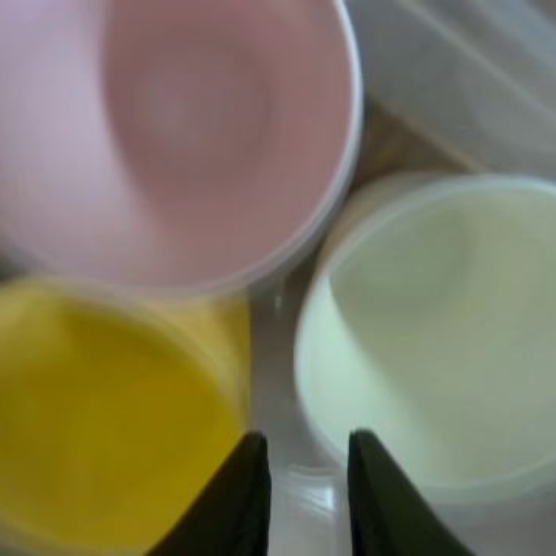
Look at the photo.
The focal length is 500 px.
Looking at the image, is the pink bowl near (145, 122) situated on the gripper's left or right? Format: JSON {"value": "left"}
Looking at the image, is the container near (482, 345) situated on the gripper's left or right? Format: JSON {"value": "right"}
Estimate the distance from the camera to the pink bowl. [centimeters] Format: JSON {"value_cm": 17.0}
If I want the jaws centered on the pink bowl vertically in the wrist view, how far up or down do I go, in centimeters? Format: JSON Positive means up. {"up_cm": 4.5}
